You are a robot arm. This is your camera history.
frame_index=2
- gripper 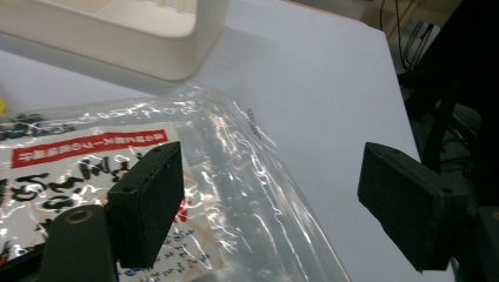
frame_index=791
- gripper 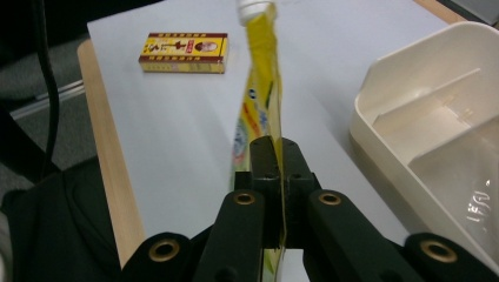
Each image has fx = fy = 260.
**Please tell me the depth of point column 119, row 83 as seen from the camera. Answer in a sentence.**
Point column 119, row 83 has a depth from the camera of 36.5 cm.

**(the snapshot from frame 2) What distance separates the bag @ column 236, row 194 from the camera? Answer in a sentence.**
The distance between the lens and the bag @ column 236, row 194 is 17.2 cm.

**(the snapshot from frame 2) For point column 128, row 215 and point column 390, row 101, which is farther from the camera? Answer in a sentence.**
Of the two, point column 128, row 215 and point column 390, row 101, the farther is point column 390, row 101.

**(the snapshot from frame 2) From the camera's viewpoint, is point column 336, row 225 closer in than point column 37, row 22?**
yep

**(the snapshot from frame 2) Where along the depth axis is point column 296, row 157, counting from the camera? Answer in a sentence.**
The range from the camera to point column 296, row 157 is 20.2 cm.

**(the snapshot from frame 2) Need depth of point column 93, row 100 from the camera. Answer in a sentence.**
Along the camera's viewing axis, point column 93, row 100 is 20.1 cm out.

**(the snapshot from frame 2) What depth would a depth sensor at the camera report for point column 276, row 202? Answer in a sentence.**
The distance between the camera and point column 276, row 202 comes out to 17.4 cm.

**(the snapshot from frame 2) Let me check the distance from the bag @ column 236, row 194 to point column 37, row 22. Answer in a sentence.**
A string stretched from the bag @ column 236, row 194 to point column 37, row 22 would measure 20.7 cm.

